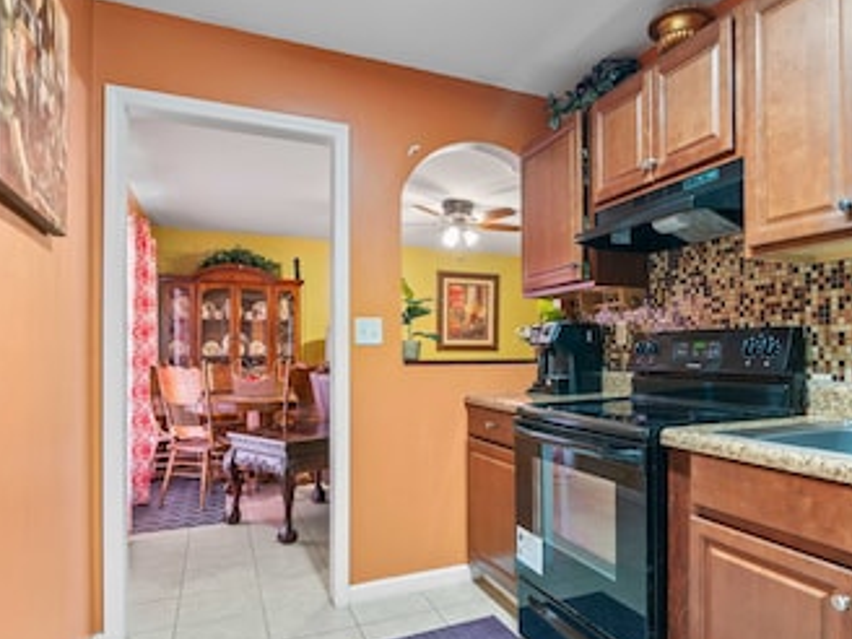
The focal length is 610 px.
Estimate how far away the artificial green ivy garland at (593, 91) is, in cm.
249.4
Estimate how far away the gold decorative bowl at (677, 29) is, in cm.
214.8
